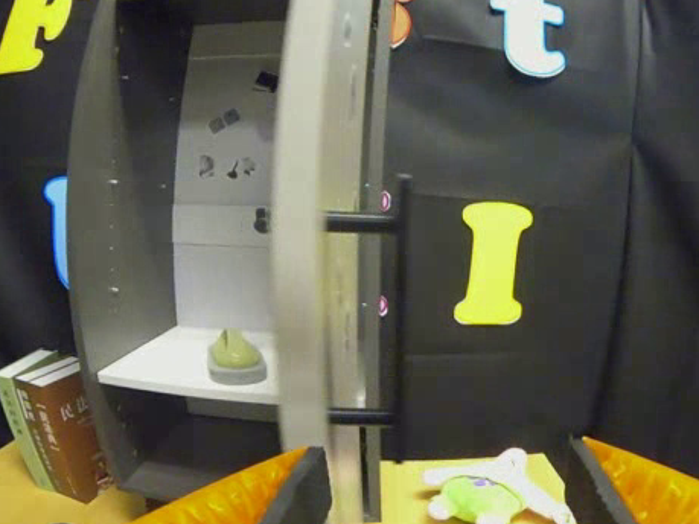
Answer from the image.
How far into the scene is the white shelf near (166, 366), counting from the camera in cm? Answer in JSON.

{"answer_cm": 62.9}

Could you estimate how far the grey cabinet near (118, 188) is from the camera in cm? Answer in JSON.

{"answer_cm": 62.4}

What is the depth value of the point at (142, 498) in cm? Answer in JSON.

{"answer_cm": 69.7}

Is the point at (151, 332) more in the foreground than the point at (625, 204)? Answer in JSON.

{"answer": true}

Based on this photo, what's the distance between the grey cabinet near (118, 188) and the white shelf near (166, 366) in cm? Answer in JSON.

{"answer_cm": 27.6}

I'd like the distance from the camera to the point at (524, 305). (in cm) Answer in JSON.

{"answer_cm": 93.9}

